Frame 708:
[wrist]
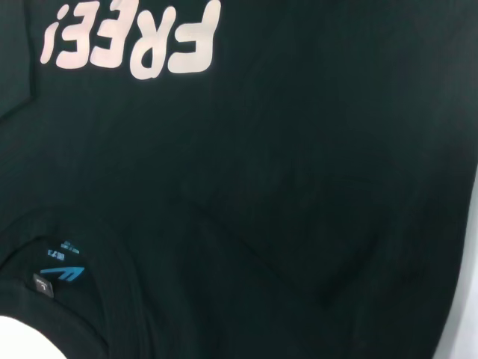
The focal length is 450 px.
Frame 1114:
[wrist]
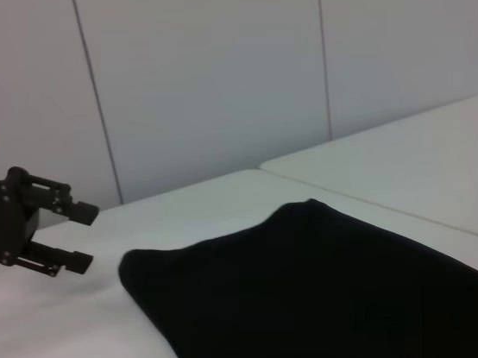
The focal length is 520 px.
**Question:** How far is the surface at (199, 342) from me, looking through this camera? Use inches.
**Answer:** Estimated at 15 inches.

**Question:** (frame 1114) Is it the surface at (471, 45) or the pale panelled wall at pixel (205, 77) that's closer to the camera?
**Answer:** Looks like the pale panelled wall at pixel (205, 77).

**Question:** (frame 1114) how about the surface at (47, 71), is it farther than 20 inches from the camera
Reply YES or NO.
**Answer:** YES

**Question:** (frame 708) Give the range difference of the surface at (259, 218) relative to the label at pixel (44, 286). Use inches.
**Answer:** Roughly -3 inches.

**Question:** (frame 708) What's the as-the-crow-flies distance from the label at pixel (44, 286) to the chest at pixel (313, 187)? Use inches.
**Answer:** roughly 8 inches

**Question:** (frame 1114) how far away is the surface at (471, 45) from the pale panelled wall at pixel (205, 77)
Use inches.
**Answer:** Roughly 22 inches.

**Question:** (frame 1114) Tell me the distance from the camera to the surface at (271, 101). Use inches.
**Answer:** Roughly 35 inches from the viewpoint.

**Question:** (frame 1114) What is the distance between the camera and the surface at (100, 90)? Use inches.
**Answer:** Somewhere near 30 inches.

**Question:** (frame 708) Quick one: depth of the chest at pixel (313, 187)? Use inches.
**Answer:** I'd estimate 9 inches.

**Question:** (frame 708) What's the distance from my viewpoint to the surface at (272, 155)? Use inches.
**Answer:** It's 9 inches away.

